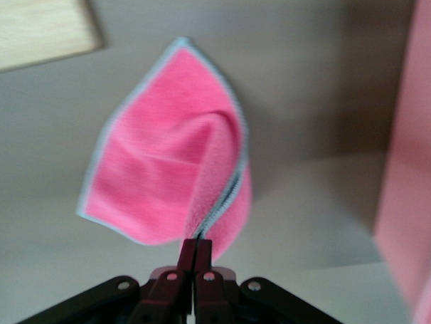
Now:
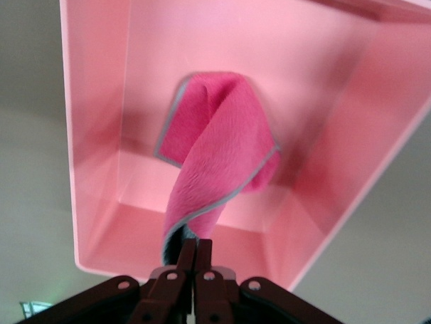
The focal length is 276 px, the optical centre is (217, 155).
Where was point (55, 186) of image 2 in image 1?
[314, 246]
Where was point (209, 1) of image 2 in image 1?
out of view
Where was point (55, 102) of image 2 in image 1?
[324, 161]
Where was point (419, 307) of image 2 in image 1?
out of view
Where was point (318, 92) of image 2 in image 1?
out of view
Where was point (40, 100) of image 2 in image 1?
[308, 165]
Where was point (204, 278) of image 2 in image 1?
on the gripper
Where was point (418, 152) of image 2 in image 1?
out of view
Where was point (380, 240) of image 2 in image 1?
out of view
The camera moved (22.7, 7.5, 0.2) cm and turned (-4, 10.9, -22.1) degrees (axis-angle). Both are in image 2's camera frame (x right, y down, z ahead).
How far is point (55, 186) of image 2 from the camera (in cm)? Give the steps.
Match in image 1: (314, 246)
Lens distortion: small
Corrected for the turn = (314, 246) rotated by (4, -10.9, 22.1) degrees = (223, 241)
Disparity in x = 223 - 55 = 168 px
Pixels from centre = 223 - 217 = 6 px
Depth = (focal length * move right - pixels from centre * move ahead) / disparity = (276 * 22.7 - 6 * 0.2) / 168 = (6265.2 - 1.2) / 168 = 6264 / 168 = 37.3 cm
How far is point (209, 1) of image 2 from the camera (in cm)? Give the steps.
Match in image 1: out of view, so can't triangulate
Depth: about 24.0 cm
